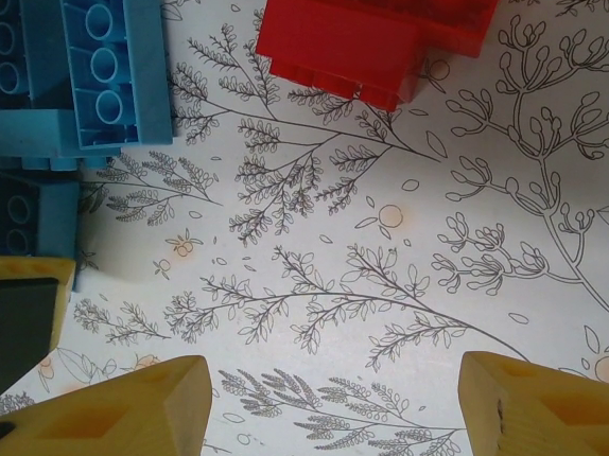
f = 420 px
EE-frame vertical error the red lego near <380, 14> (millimetres; use signs: + is up):
74
the red lego near <380, 14> depth value (millimetres):
125
the red lego near <380, 14> left/right from fingers (millimetres; count right as positive):
15
